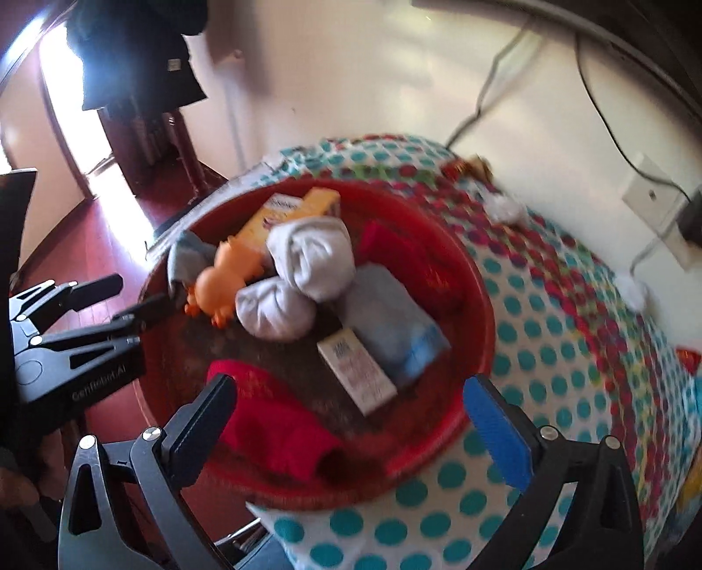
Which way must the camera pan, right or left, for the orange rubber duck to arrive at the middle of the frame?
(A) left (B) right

A

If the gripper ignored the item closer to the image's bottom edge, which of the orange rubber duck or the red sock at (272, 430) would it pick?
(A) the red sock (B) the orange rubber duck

B

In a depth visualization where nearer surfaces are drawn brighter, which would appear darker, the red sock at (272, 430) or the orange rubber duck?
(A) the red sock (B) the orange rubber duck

B

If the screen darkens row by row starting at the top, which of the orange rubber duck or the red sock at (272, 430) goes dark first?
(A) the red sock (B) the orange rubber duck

B

